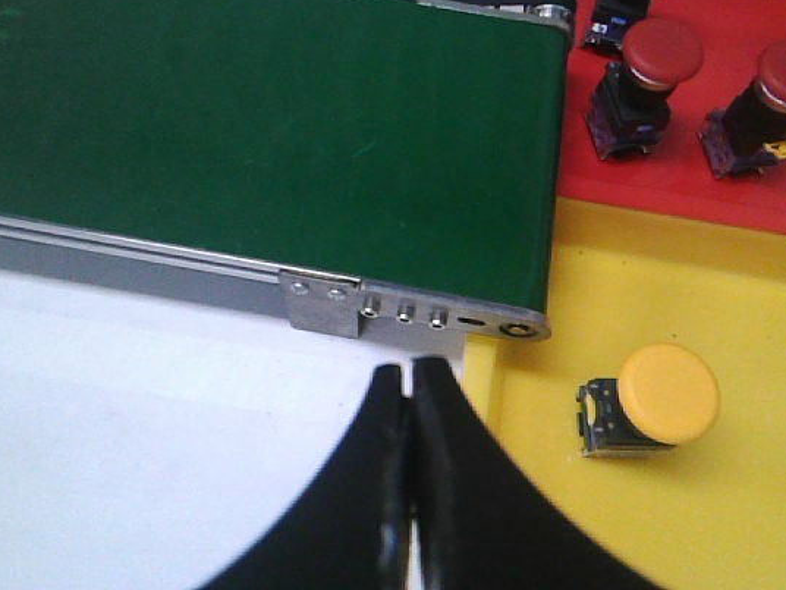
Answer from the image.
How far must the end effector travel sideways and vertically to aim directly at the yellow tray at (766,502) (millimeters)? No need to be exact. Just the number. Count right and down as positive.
[+159, +163]
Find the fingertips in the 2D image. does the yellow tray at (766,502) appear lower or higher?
lower
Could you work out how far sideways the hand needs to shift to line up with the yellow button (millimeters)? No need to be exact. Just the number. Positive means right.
+94
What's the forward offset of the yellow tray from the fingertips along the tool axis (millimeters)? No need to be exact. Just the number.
166
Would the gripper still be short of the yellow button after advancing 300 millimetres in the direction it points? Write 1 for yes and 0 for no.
0
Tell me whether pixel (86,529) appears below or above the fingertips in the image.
below
